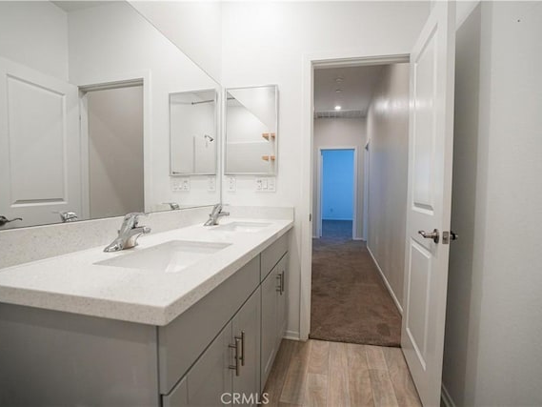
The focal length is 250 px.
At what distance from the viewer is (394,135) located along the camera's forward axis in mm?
2656

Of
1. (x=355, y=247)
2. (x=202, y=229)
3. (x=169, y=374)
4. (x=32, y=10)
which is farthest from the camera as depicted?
(x=355, y=247)

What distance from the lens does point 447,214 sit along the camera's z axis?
1.08 m

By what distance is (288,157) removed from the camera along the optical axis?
6.18ft

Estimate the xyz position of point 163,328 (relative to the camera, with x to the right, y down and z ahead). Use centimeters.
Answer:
(-23, 26, 53)

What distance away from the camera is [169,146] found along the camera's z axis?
147 centimetres

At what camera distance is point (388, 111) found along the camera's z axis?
117 inches

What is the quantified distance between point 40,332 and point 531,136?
1.49 meters

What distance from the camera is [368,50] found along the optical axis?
1704 mm

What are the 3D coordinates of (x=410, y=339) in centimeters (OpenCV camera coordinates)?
(85, 83, 151)

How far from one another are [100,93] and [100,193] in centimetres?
39

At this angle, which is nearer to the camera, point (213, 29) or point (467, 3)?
point (467, 3)

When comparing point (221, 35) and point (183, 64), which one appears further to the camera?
point (221, 35)

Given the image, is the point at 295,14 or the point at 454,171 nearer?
the point at 454,171

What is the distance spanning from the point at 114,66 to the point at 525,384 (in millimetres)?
1866

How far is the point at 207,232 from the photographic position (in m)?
1.44

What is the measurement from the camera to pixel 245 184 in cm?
199

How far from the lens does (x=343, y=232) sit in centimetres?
660

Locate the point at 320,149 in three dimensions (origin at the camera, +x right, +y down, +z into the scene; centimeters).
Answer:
(113, -124, 566)

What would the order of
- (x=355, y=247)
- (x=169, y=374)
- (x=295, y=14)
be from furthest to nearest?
(x=355, y=247)
(x=295, y=14)
(x=169, y=374)

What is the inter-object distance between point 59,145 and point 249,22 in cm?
168

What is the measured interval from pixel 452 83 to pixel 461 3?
1.85ft

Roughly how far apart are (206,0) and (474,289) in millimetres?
2365
